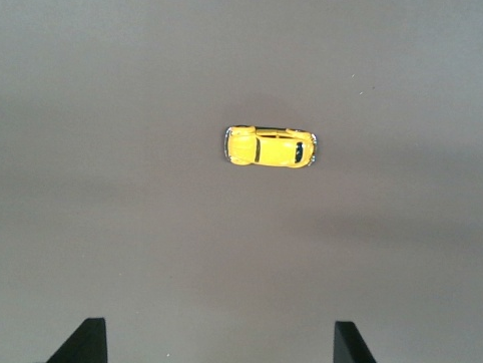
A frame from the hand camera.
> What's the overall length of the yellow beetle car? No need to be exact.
Around 11 centimeters
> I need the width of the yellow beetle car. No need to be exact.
Around 5 centimeters
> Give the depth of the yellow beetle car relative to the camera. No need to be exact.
Around 46 centimeters
